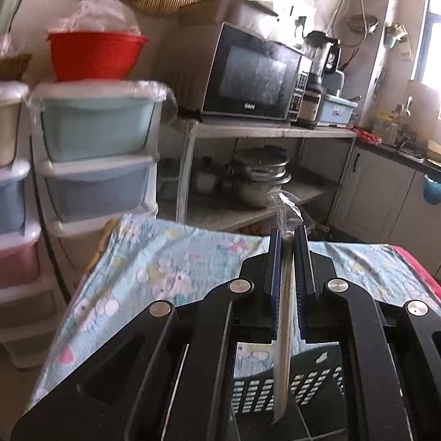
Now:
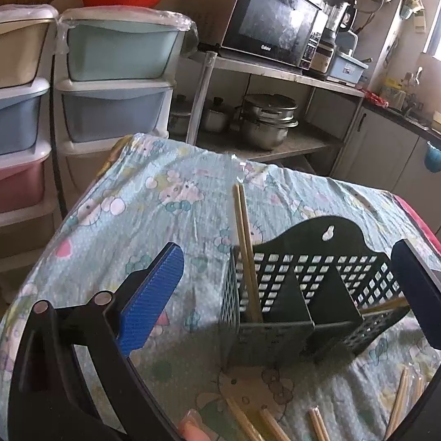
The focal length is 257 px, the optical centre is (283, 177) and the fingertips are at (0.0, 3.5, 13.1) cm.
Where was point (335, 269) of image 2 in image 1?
[331, 377]
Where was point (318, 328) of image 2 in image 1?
[317, 438]
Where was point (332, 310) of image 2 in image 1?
[328, 415]
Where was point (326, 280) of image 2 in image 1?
[323, 387]
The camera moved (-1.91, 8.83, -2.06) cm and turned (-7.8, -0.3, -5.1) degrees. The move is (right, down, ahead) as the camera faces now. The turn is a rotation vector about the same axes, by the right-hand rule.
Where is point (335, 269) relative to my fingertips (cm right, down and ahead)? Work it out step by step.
Same point in image 1: (331, 377)
Lens distortion: too large to triangulate
Depth ~ 25.0 cm
Right of the camera ~ 5.4 cm
Down from the camera ~ 9.6 cm
From the fingertips = (right, down, depth) - fingertips = (5.4, 9.6, 25.0) - (0.0, 3.5, 13.1) = (5.4, 6.1, 11.9) cm
Is that point where the fingertips would close? no
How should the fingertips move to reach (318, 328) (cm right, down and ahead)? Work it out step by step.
Same point in image 1: (317, 438)
Lens distortion: too large to triangulate
Depth ~ 18.4 cm
Right of the camera ~ 3.0 cm
Down from the camera ~ 12.5 cm
From the fingertips = (right, down, depth) - fingertips = (3.0, 12.5, 18.4) - (0.0, 3.5, 13.1) = (3.0, 9.0, 5.3) cm
Is that point where the fingertips would close? no
